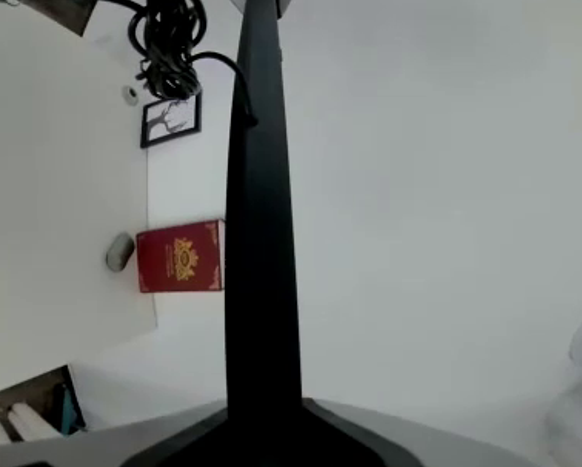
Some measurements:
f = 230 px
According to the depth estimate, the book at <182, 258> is 55.4 cm from the camera.
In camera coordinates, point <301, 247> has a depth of 54.8 cm.
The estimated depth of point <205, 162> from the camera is 62.4 cm.
